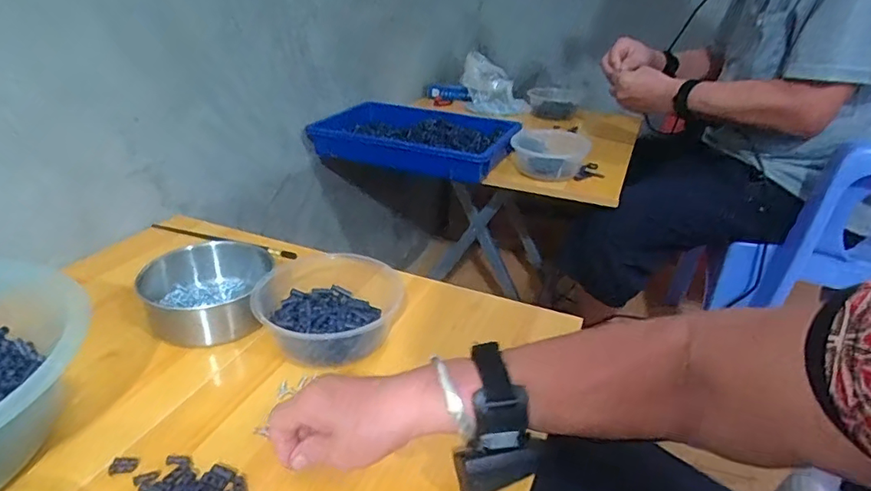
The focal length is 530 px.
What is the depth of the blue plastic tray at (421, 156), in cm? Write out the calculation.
Opposite edges: (306, 126), (507, 154)
Real size ≈ 36.7 cm
Size in pixels = √((507 - 306)² + (154 - 126)²) = 203 px
Depth = focal length · real size / size in pixels = 530 · 36.7 / 203 = 95.8 cm
